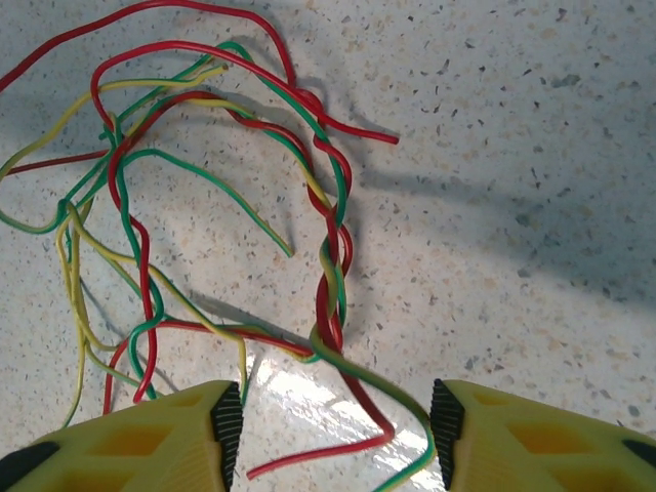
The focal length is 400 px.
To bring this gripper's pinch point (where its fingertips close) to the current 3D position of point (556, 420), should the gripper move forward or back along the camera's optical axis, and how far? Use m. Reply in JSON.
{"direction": "back", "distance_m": 0.023}

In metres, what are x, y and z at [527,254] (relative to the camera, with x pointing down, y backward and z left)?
(0.001, -0.130, -0.064)

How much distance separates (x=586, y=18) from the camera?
0.392 ft

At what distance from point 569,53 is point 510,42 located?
18 mm

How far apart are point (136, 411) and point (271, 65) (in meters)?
0.144

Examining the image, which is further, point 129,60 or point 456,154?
point 129,60

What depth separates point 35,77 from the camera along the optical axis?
0.801ft

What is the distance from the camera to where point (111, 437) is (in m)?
0.068

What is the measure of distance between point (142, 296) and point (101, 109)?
10.3cm

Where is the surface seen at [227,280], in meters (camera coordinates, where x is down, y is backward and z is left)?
(0.014, -0.185, 0.047)

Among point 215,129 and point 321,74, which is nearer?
point 321,74

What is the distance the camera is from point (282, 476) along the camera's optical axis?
0.580 feet

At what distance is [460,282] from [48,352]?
0.256m

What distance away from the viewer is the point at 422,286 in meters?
0.145

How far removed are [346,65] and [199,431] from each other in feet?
0.447

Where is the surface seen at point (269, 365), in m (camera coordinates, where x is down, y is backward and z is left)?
(0.051, -0.177, 0.027)

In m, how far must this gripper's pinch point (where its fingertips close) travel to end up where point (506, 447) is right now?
0.041

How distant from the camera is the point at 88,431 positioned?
6.8cm

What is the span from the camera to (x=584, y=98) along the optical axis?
0.121 meters

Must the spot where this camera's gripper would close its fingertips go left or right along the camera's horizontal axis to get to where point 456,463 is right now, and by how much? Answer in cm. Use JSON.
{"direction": "right", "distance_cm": 2.3}

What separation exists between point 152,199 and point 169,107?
47mm

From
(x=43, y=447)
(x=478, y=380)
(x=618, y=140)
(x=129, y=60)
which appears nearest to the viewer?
(x=43, y=447)

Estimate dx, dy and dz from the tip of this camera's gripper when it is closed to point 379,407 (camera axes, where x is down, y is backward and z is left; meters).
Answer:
(0.026, -0.062, -0.018)

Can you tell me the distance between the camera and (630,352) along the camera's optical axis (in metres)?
0.119

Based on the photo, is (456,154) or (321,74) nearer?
(456,154)

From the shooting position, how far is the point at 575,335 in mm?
125

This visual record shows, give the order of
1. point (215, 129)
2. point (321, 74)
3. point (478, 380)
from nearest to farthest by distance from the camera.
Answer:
point (478, 380)
point (321, 74)
point (215, 129)
